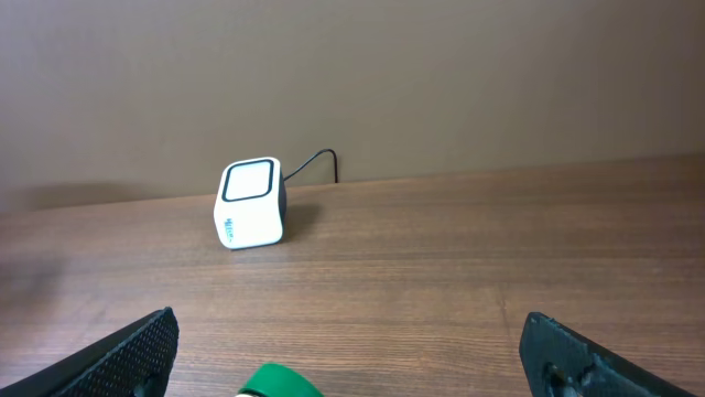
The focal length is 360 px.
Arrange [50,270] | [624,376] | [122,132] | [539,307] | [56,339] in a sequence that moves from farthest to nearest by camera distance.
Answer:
[122,132] > [50,270] > [56,339] > [539,307] > [624,376]

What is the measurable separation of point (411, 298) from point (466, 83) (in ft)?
1.13

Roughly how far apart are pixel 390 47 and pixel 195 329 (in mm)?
450

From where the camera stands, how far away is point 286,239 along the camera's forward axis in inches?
19.76

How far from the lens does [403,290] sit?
0.38 metres

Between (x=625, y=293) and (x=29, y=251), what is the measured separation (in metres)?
0.83

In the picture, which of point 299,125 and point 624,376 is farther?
point 299,125

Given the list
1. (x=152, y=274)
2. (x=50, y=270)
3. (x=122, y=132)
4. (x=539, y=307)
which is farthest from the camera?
(x=122, y=132)

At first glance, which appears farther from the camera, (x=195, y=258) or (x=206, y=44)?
(x=206, y=44)

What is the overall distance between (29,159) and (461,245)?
84.3 centimetres

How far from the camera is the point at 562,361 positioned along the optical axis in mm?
77

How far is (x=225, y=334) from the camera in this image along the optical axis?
0.36 meters

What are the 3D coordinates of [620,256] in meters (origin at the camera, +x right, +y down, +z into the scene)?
(0.284, 0.061, 0.370)

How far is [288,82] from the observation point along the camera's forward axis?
574 mm

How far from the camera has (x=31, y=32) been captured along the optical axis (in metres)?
0.59

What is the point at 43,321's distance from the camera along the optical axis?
41.9 centimetres

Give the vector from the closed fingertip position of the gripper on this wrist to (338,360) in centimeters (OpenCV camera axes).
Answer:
(-0.9, 10.6, 21.4)

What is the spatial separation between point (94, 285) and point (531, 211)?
1.933 ft

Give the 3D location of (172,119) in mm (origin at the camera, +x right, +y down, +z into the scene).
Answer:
(-315, -139, 633)

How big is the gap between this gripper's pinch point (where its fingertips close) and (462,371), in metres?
0.23

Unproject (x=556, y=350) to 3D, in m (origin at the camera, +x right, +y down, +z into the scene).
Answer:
(0.046, 0.034, 0.078)

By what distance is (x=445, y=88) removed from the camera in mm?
546

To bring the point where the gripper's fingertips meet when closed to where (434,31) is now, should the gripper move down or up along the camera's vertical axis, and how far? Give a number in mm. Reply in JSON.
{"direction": "up", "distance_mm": 273}

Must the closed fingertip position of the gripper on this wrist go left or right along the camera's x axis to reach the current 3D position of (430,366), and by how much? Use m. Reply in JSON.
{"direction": "right", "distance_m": 0.066}

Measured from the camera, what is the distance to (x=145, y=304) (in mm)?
417

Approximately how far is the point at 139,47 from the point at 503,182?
624 mm

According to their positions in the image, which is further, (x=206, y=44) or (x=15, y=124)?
(x=15, y=124)
